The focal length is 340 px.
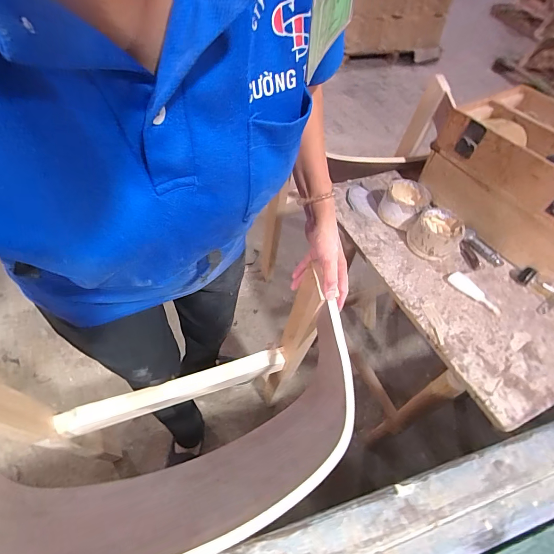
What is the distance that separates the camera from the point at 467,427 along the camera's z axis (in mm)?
1041

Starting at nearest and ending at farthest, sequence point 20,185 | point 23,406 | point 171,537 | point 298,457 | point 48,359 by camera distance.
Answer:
point 20,185 → point 171,537 → point 298,457 → point 23,406 → point 48,359

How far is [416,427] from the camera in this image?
1.16 metres

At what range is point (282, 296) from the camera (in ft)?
4.34

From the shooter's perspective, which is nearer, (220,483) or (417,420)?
(220,483)

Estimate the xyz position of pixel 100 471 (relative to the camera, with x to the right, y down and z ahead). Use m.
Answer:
(-0.480, 0.528, 0.924)

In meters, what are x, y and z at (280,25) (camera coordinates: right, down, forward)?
(0.002, -0.151, 0.204)

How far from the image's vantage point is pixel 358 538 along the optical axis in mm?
344

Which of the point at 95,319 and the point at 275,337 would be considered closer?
the point at 95,319

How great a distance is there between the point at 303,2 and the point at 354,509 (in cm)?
44.4

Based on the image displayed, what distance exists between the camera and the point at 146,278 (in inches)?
11.87

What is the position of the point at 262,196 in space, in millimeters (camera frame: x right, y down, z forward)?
(-12, -66, 278)

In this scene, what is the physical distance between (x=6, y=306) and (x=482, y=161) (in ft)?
4.83

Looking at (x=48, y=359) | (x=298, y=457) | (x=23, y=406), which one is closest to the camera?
(x=298, y=457)

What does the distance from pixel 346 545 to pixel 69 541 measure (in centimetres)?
28.9

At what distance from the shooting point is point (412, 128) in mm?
1058

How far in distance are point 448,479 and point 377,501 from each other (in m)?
0.09

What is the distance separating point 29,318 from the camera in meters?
1.18

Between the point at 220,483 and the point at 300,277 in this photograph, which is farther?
the point at 300,277

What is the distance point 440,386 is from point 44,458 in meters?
1.04

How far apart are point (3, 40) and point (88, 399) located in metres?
1.16

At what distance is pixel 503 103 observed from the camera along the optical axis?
2.215 ft

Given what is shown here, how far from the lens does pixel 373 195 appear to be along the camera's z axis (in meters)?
0.70
